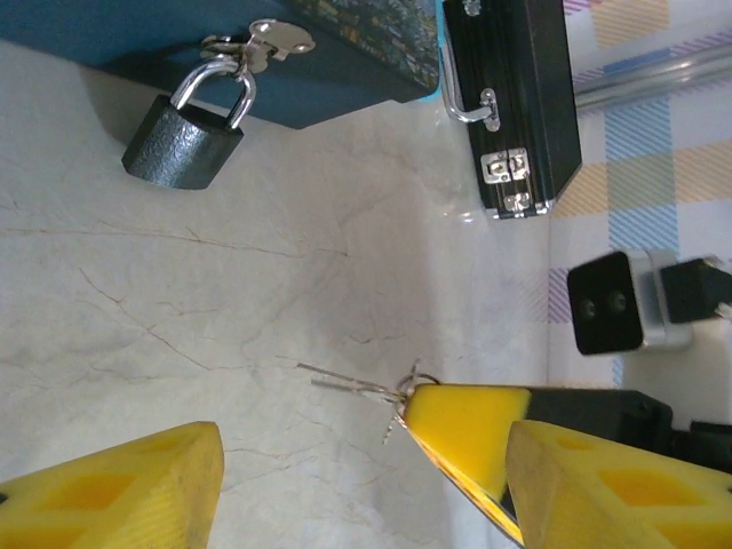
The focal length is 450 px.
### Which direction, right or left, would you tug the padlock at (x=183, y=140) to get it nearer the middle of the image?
right

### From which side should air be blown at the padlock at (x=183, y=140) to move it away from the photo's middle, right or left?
right

